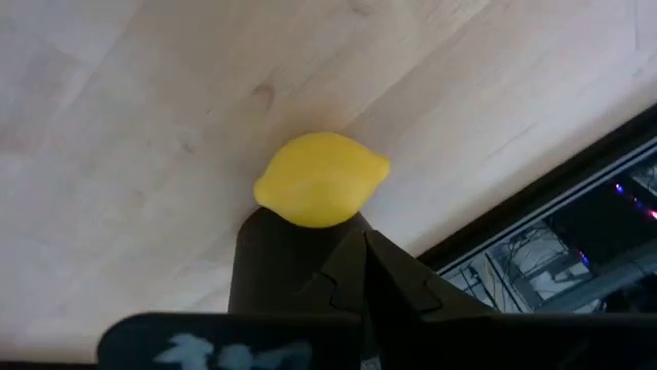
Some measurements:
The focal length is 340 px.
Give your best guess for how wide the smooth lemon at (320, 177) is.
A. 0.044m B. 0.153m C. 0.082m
A.
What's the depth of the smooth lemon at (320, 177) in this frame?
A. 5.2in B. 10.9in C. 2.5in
A.
